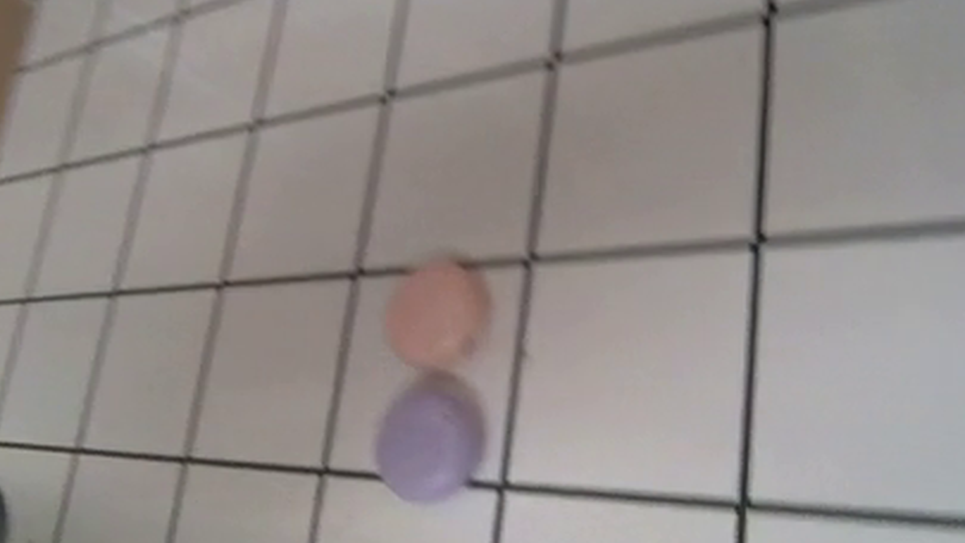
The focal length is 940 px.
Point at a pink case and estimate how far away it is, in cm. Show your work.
Pixel: (437, 310)
Opposite edges: (413, 365), (464, 262)
Size in pixels = √((464 - 413)² + (365 - 262)²) = 115 px
True size ≈ 5.1 cm
Depth = focal length · true size / size in pixels = 940 · 5.1 / 115 = 41.7 cm
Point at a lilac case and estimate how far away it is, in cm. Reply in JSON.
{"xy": [430, 434], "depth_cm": 39.6}
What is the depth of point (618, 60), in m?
0.423
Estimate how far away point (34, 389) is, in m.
0.614
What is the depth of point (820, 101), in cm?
36.1
